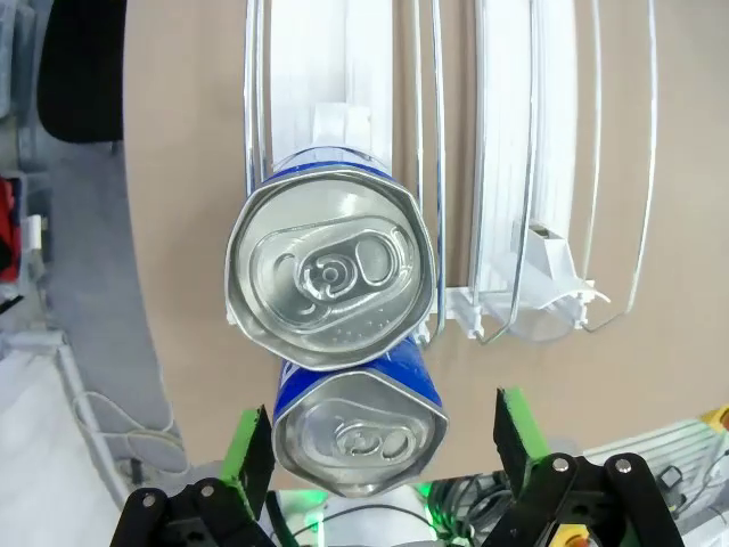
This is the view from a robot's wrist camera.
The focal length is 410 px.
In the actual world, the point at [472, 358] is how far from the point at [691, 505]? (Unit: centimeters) About 98 cm, straight-line.
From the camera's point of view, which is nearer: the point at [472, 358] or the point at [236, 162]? The point at [236, 162], I think.
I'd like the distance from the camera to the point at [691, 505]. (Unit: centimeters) Depth: 71 cm.
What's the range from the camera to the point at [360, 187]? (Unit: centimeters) It's roughly 9 cm from the lens.
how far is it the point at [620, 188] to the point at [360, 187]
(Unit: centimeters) I get 24 cm.
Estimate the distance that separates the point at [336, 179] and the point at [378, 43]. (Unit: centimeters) Just about 15 cm.
